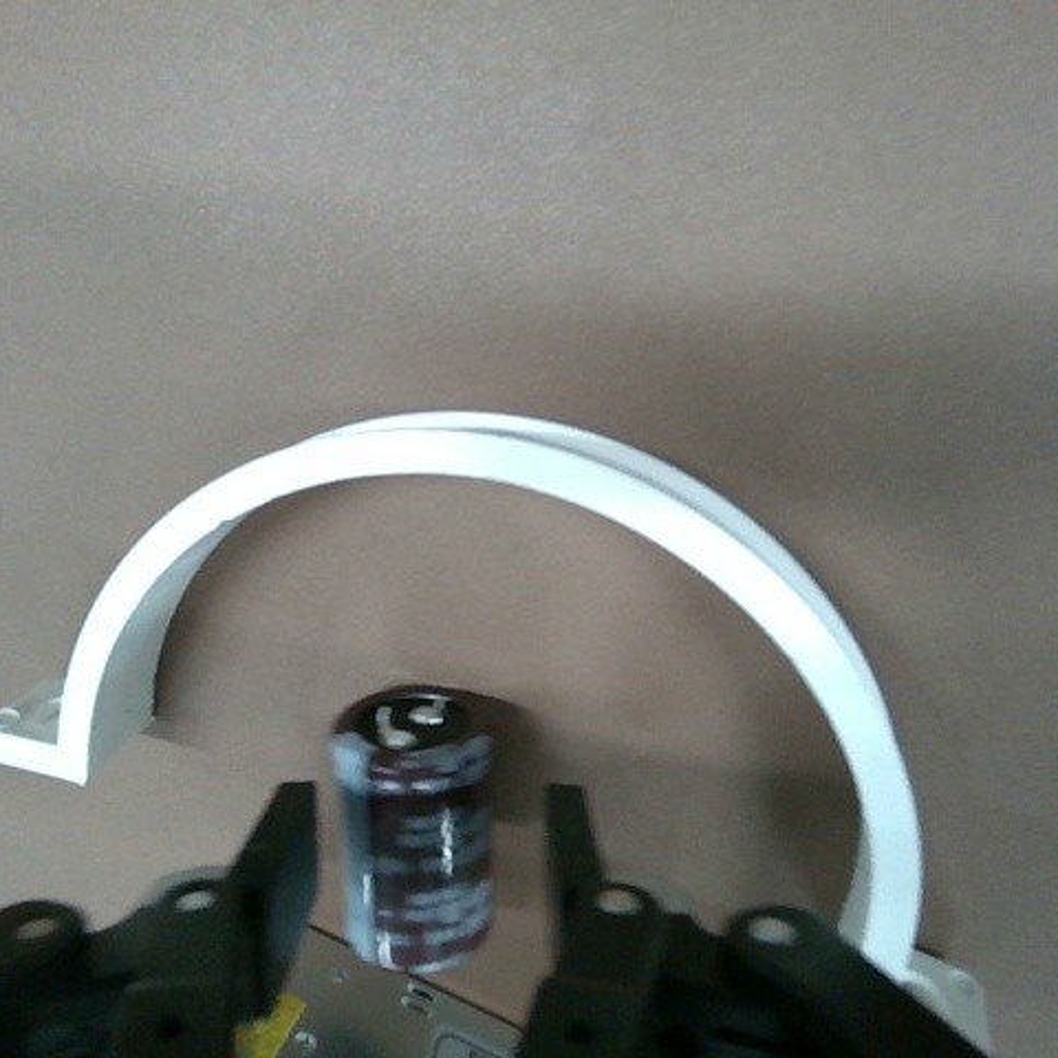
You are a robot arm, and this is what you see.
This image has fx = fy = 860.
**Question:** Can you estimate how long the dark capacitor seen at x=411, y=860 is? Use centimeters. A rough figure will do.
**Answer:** It measures roughly 5cm.

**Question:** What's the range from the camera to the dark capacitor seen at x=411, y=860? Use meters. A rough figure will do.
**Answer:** I'd say 0.15m.

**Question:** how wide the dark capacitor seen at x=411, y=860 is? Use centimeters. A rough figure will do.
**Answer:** My estimate is 3cm.

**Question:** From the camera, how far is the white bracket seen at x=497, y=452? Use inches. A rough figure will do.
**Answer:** Approximately 5in.

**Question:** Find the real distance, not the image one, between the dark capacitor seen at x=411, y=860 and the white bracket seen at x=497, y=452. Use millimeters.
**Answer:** About 73mm, straight-line.

